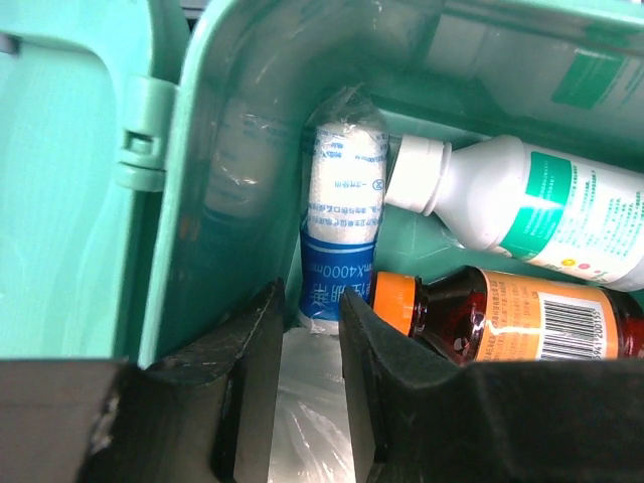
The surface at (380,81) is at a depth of 13.3 cm.
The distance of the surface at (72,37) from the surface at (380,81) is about 9.0 cm.
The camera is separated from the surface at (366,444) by 7.0 cm.
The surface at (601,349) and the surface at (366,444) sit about 11.8 cm from each other.
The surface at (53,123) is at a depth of 11.1 cm.
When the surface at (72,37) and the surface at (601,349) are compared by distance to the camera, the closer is the surface at (72,37).
